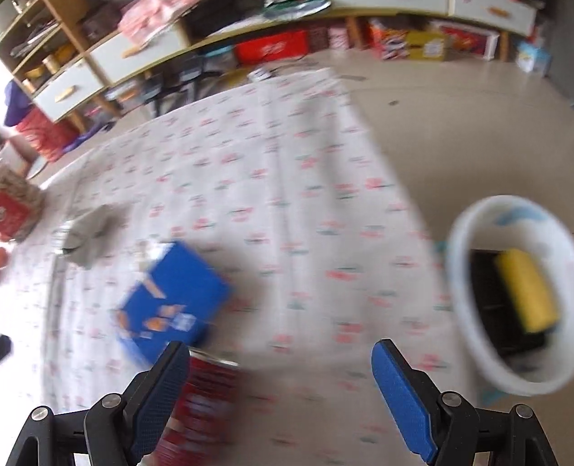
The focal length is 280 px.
nearer the camera? the blue box @ <175, 300> or the red can @ <193, 418> The red can is nearer.
how far the red can @ <193, 418> from the spot at pixel <180, 412>
Give it in centimeters. roughly 0.8 centimeters
how far the spot at pixel <440, 269> from the spot at pixel <378, 152>
Give it in centimeters. 12.6 centimeters
Along the viewing direction, how far away is the spot at pixel <378, 152>? Give it in centimeters. Looks like 25.3 centimeters.
Compute the norm of the vector from the spot at pixel <476, 80> to the blue box @ <175, 300>. Give it in centimeters. Best guess: 121.1 centimeters.
Determine the distance from the spot at pixel <255, 295> to the spot at pixel <295, 190>. Give it in centimeters. It comes to 9.7 centimeters.
